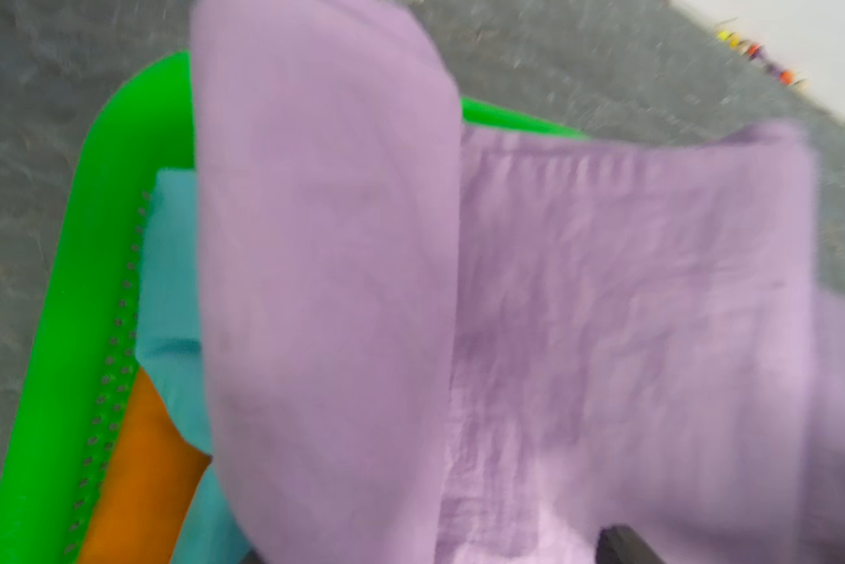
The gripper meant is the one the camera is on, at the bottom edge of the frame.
Tell me the sideways distance I'd have to cover to line up with the green basket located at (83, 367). Answer in cm. 13.2 cm left
Can you tell how far the green basket is from the camera in cm? ~16.2 cm
